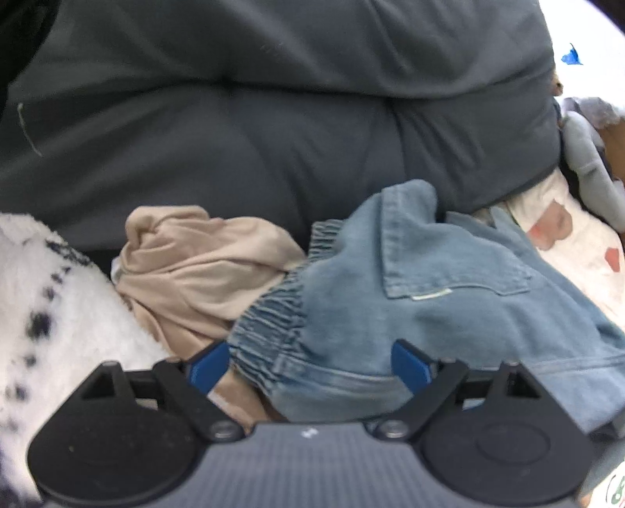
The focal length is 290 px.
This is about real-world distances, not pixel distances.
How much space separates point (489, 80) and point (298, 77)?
262 mm

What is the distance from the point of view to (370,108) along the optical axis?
0.873 feet

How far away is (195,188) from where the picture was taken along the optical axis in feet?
0.74

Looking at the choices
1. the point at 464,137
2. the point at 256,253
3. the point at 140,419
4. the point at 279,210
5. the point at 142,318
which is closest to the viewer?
the point at 140,419

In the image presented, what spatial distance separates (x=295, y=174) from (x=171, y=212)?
12.0cm

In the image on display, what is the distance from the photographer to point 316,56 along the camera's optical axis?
20.3 centimetres

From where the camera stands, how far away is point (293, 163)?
24.9cm

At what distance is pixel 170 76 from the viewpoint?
180 millimetres

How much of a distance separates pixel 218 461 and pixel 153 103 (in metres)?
0.25

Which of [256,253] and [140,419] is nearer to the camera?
[140,419]

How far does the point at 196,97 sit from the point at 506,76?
0.39 metres

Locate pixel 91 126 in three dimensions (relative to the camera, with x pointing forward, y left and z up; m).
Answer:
(0.166, 0.185, 0.119)

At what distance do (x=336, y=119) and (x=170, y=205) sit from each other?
17.2cm

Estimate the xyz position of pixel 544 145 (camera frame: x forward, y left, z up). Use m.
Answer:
(0.365, -0.422, 0.228)

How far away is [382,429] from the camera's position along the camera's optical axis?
6.0 centimetres

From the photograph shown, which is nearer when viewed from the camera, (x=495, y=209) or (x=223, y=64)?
(x=223, y=64)

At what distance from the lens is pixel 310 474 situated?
47 millimetres

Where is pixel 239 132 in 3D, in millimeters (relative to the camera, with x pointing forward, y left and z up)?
(224, 64, 118)

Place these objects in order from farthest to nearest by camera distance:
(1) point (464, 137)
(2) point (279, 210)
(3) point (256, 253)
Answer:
(1) point (464, 137) > (2) point (279, 210) > (3) point (256, 253)

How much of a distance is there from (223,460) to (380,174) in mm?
299

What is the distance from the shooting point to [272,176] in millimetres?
247

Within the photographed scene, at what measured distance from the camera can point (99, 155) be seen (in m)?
0.18
